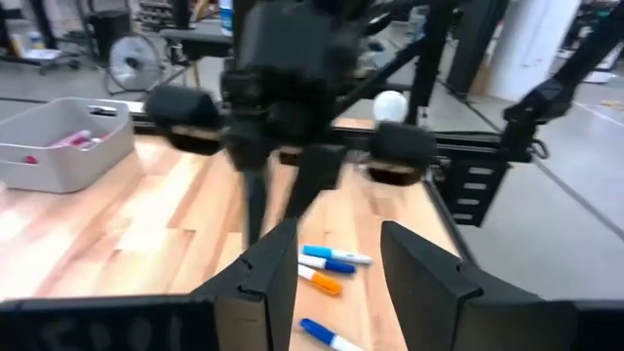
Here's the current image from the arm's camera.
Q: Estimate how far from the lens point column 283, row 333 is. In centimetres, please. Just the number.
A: 7.9
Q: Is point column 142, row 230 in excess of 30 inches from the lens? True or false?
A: false
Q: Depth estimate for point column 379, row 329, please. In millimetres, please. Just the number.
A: 328
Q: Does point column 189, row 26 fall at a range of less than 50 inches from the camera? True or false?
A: true
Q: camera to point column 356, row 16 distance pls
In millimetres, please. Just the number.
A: 195
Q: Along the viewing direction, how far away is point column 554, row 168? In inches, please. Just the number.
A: 97.7
